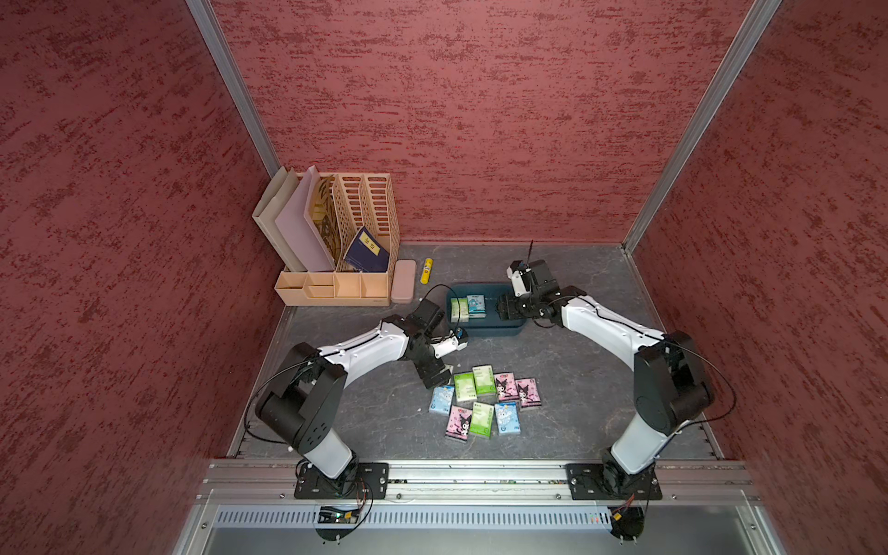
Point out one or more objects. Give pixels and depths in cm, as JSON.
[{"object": "green tissue pack", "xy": [484, 376], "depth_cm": 88.6}, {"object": "green tissue pack bottom", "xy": [482, 417], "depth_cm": 82.2}, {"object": "green tissue pack", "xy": [465, 388], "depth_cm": 86.8}, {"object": "beige folder", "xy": [278, 193], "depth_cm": 93.1}, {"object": "pink Kuromi tissue pack", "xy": [507, 390], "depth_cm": 86.8}, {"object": "pink Kuromi pack bottom", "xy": [459, 419], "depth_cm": 81.8}]
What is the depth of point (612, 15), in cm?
73.2
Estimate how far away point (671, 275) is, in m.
1.039
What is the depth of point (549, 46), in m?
0.776
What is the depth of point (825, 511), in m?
0.610
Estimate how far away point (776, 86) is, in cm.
70.5
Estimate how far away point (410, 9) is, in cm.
71.9
